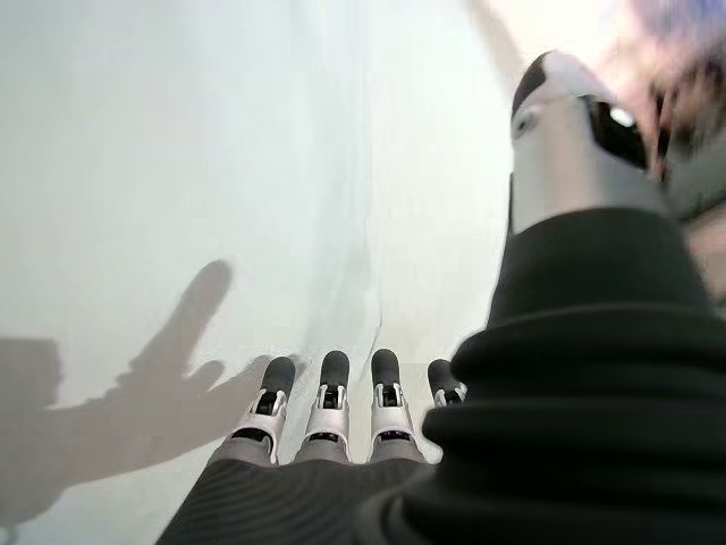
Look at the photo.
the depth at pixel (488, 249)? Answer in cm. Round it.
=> 31 cm, roughly.
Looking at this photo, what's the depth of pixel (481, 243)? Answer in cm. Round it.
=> 30 cm or so.
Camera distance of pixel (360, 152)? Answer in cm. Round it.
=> About 24 cm.
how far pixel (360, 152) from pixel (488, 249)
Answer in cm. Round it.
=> I'd say 15 cm.
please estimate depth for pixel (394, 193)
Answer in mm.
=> Maybe 251 mm.
